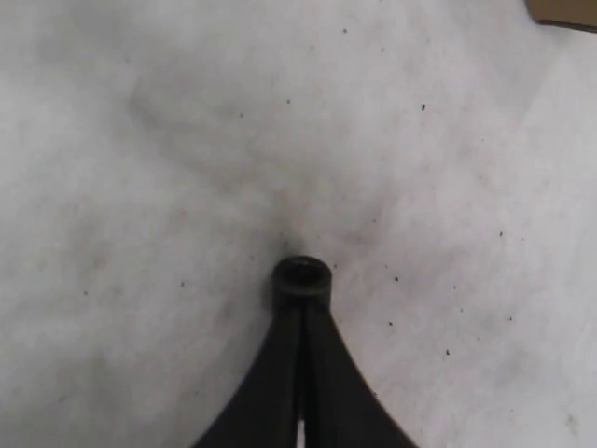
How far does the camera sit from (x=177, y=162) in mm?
118

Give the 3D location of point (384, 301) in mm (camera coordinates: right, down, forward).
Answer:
(30, 34, 163)

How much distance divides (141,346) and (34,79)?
7.2 centimetres

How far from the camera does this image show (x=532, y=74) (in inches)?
6.44

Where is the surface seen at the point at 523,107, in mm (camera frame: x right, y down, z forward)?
(80, -35, 167)

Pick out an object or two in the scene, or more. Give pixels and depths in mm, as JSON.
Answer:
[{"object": "black sleeve", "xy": [302, 278], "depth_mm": 133}]

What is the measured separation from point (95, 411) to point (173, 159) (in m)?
0.071

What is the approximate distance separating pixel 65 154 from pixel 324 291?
72 mm

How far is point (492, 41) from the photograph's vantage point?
0.496 ft

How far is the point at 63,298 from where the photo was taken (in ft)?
0.374

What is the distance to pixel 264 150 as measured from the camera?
128 millimetres

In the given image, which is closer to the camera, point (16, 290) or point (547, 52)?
point (16, 290)

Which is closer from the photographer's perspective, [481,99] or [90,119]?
[90,119]

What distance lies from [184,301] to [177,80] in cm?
5.9

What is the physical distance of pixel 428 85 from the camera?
0.146 m

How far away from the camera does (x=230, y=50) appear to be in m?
0.117

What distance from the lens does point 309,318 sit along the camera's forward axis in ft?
0.354
